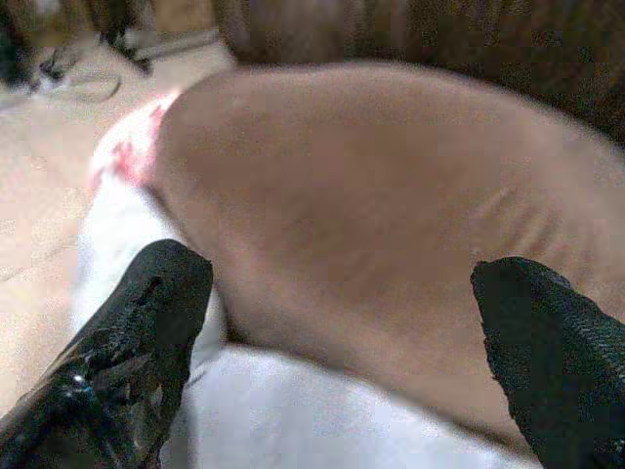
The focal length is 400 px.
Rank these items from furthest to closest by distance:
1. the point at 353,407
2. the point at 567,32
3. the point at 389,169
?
the point at 567,32, the point at 389,169, the point at 353,407

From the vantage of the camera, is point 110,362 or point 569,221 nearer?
point 110,362

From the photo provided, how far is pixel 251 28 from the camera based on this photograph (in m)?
0.621

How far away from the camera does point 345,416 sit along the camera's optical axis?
29.0cm

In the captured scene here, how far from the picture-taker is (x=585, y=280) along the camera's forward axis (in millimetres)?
329

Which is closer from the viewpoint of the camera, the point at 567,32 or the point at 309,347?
the point at 309,347

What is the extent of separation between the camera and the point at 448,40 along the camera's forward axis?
62.7 cm

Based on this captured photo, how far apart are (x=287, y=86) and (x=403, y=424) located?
0.451 metres

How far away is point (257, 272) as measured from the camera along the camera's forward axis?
36.2 centimetres

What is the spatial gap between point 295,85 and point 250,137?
152 mm

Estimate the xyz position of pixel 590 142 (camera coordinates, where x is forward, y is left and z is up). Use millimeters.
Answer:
(510, -361, 115)

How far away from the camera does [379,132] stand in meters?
0.456

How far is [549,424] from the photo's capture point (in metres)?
0.071

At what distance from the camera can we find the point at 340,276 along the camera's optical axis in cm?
33.8

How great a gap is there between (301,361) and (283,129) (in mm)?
260

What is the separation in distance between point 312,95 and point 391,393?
0.385 metres

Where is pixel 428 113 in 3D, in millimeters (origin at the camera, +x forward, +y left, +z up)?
(505, -149, 149)

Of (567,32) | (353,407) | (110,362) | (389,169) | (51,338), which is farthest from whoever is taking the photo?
(51,338)

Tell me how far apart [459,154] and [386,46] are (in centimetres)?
34.2

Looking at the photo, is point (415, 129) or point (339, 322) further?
point (415, 129)

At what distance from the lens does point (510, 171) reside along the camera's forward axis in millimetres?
419

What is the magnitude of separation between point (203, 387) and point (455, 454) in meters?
0.195

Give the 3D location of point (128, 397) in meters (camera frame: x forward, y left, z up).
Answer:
(0.061, 0.028, -0.026)
